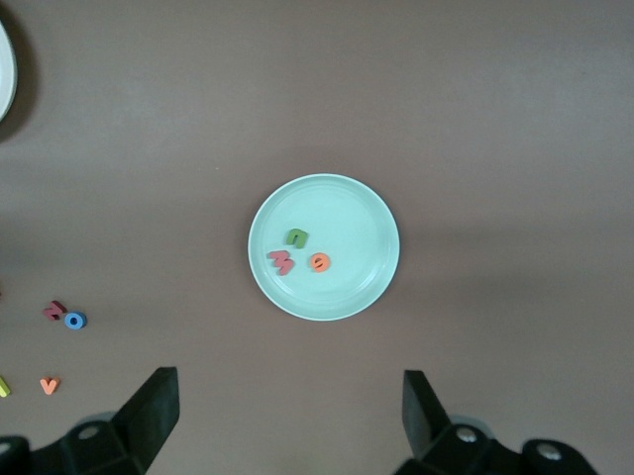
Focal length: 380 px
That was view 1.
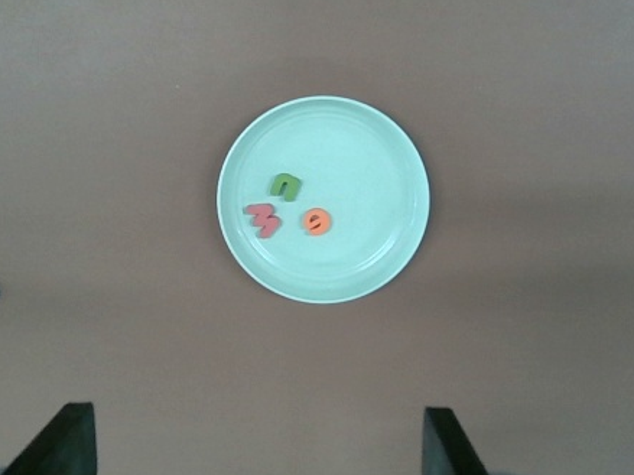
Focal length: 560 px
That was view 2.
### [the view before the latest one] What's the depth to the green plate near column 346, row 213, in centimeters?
Looks like 51.3 centimetres.

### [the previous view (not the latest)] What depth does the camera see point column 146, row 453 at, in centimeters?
Around 12.2 centimetres.

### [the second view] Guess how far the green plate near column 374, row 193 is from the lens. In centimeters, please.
I'd say 53.9 centimetres.

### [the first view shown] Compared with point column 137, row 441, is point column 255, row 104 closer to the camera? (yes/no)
No

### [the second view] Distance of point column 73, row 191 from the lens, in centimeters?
55.0 centimetres.

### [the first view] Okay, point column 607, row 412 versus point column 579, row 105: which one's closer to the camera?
The closer one is point column 579, row 105.

